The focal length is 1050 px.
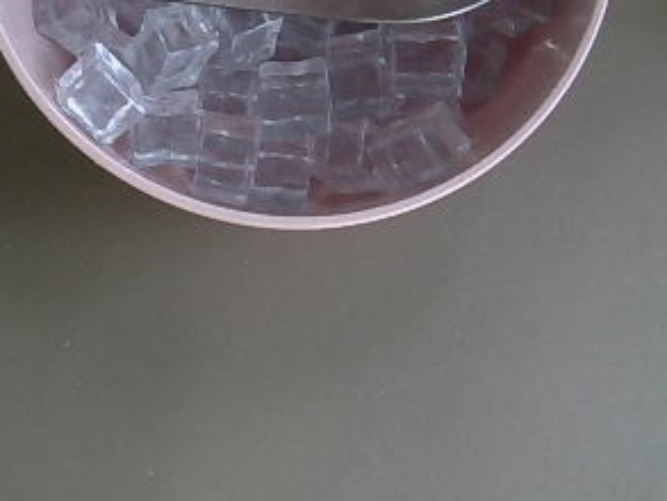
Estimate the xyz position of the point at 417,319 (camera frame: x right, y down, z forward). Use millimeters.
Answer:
(32, 27, 407)

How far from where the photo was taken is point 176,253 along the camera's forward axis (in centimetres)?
40.0

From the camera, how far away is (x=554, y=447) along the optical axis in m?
0.41

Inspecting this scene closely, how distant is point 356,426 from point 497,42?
148 mm

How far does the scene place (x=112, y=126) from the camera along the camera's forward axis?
1.082 feet

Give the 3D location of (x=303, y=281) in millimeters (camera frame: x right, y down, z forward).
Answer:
(-11, 12, 404)

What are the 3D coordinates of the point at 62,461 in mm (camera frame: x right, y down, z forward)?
(-101, 79, 382)

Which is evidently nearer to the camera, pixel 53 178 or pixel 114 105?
pixel 114 105

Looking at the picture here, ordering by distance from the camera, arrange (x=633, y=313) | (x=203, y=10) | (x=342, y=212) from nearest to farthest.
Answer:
(x=342, y=212) → (x=203, y=10) → (x=633, y=313)

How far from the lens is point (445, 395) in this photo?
1.326 ft

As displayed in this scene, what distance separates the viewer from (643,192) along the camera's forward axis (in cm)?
42.6

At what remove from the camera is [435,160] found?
1.130 feet

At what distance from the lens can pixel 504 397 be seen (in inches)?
16.02

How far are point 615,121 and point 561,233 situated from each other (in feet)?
0.17

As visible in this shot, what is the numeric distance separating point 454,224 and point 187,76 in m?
0.12

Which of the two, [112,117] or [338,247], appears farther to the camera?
[338,247]

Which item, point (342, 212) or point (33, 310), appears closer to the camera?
point (342, 212)

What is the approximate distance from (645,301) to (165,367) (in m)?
0.19

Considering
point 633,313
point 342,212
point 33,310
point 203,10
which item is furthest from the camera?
point 633,313

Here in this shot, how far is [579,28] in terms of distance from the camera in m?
0.34

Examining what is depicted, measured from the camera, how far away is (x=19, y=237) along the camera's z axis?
1.291 ft

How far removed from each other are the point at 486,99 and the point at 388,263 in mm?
84

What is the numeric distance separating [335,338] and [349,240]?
0.04 meters
